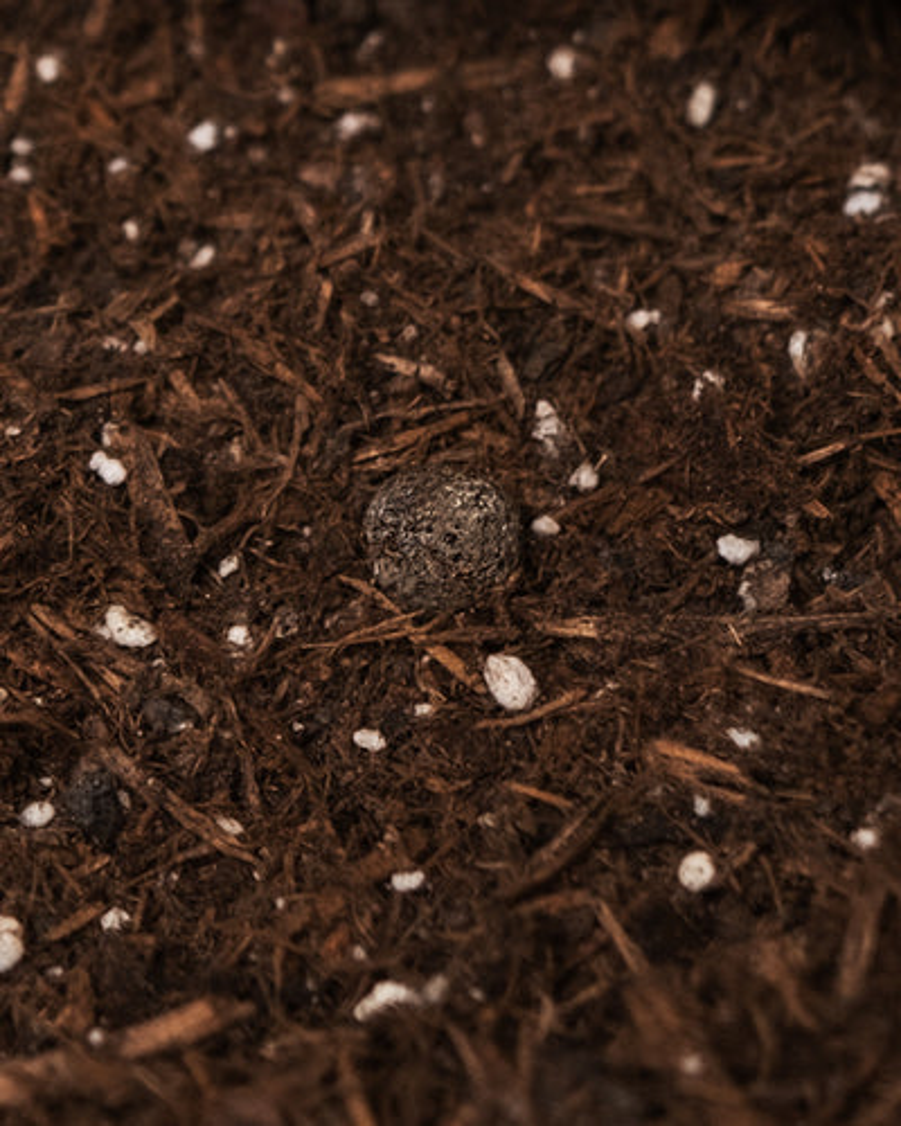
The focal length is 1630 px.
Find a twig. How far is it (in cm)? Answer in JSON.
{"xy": [170, 802], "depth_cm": 13.9}
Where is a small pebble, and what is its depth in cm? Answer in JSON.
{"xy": [440, 539], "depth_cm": 14.3}
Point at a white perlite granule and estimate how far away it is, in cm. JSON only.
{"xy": [399, 996], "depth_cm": 12.8}
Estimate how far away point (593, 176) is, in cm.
17.1
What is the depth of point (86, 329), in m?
0.161
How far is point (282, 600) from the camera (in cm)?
14.8
